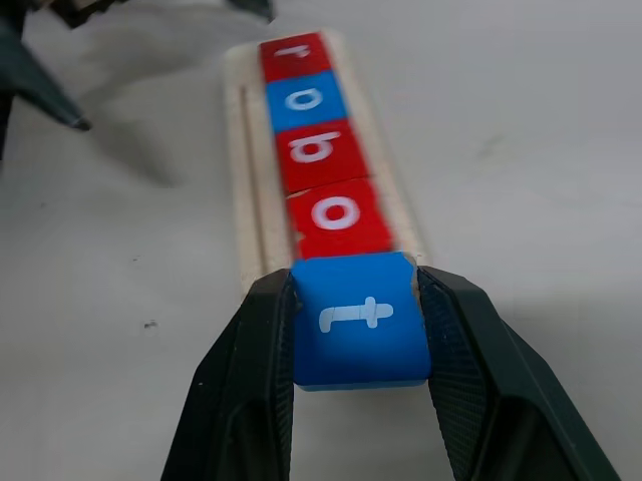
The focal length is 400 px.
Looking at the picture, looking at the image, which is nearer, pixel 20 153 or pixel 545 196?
pixel 545 196

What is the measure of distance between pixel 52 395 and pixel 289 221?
0.310 ft

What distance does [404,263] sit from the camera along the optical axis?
3.84 inches

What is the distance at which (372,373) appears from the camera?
0.280 feet

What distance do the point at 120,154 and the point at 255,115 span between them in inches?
2.45

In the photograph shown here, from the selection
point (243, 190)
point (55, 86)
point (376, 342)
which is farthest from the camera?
point (243, 190)

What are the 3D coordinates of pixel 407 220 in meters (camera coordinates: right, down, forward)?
(0.033, -0.007, 0.142)

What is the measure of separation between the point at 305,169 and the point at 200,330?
68 millimetres

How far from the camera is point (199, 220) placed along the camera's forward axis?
152 millimetres

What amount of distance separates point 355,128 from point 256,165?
0.044m

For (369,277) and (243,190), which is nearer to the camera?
(369,277)

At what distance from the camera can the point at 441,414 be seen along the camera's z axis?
0.081 meters

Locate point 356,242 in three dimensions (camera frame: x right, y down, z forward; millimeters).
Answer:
(13, 1, 129)

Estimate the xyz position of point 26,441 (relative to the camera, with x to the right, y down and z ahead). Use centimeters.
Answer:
(-8.7, 6.0, 11.7)

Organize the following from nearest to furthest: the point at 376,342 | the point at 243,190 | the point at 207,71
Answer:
the point at 376,342, the point at 243,190, the point at 207,71

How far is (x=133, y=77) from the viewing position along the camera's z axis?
7.96 inches

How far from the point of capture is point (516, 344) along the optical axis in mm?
66

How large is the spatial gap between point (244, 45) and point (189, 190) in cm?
9.2

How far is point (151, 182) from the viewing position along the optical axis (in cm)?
16.4

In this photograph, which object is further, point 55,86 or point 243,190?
point 243,190

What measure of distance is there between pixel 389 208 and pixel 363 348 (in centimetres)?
6.9

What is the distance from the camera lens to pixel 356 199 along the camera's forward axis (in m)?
0.138

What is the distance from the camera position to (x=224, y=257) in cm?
14.3
